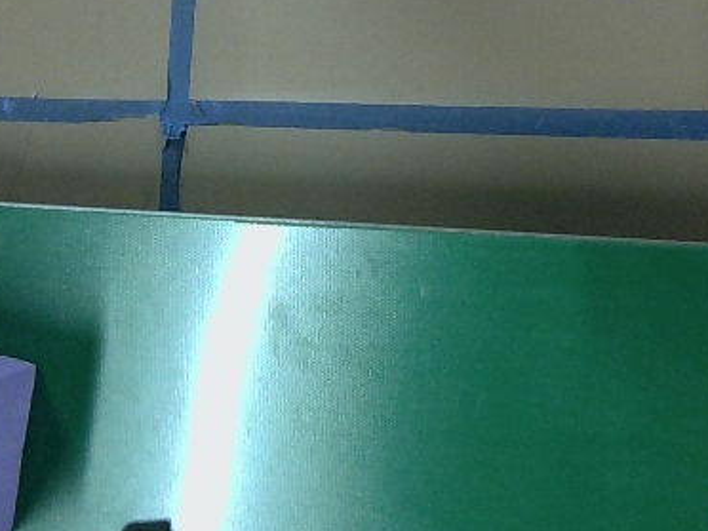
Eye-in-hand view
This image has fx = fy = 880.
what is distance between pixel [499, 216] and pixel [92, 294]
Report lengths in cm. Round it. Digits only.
14
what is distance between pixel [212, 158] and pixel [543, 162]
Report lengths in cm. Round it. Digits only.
13
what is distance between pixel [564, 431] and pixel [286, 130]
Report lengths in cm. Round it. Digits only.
16
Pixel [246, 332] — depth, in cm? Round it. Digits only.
27
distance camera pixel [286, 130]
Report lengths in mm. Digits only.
337
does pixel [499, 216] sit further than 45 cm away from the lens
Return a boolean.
false
